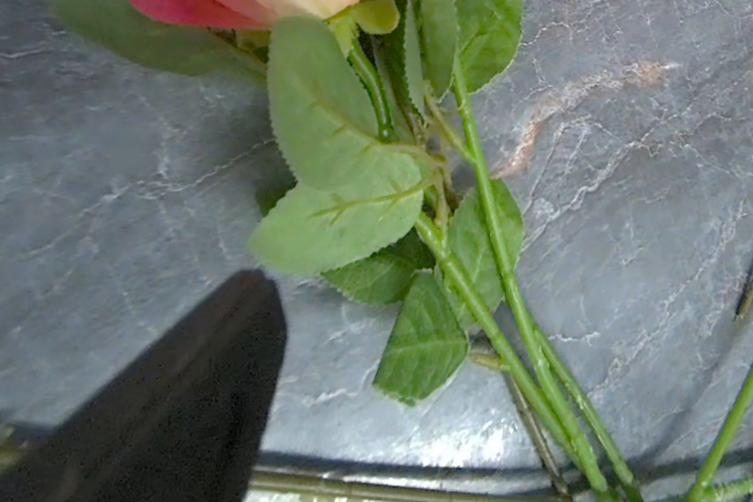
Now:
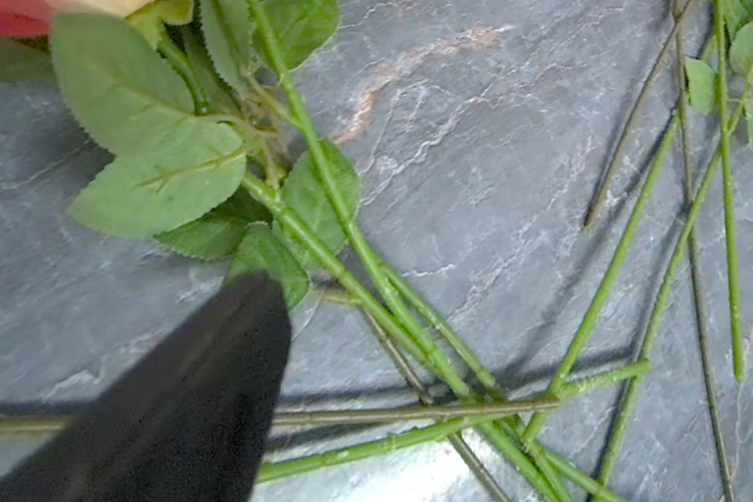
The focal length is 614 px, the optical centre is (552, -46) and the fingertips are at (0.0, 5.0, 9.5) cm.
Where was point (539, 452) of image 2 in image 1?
out of view
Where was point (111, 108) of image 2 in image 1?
[308, 131]
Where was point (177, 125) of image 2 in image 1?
[364, 152]
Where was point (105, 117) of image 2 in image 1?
[301, 141]
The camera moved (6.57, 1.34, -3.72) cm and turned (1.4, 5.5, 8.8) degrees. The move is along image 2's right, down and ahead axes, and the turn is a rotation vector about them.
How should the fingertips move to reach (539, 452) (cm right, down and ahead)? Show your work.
Same point in image 1: out of view, so can't triangulate
Depth: about 29.0 cm
Right of the camera: about -0.6 cm
Down from the camera: about 22.1 cm
From the fingertips = (right, down, depth) - fingertips = (-0.6, 22.1, 29.0) - (0.0, 5.0, 9.5) = (-0.6, 17.1, 19.5) cm
Is that point where the fingertips would close? no
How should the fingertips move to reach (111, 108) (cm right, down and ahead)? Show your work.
Same point in image 1: (308, 131)
Lens distortion: small
Corrected for the turn = (308, 131) rotated by (-1.4, -5.5, -8.8) degrees = (268, 197)
Disparity in x = 268 - 111 = 157 px
Pixels from centre = 268 - 552 = -284 px
Depth = (focal length * move right - pixels from centre * move ahead) / disparity = (614 * 6.57 - (-284) * (-3.72)) / 157 = (4033.98 - 1056.48) / 157 = 2977.5 / 157 = 19.0 cm
Right of the camera: about -13.7 cm
Down from the camera: about 4.5 cm
From the fingertips = (right, down, depth) - fingertips = (-13.7, 4.5, 19.0) - (0.0, 5.0, 9.5) = (-13.7, -0.5, 9.5) cm
Is that point where the fingertips would close? no
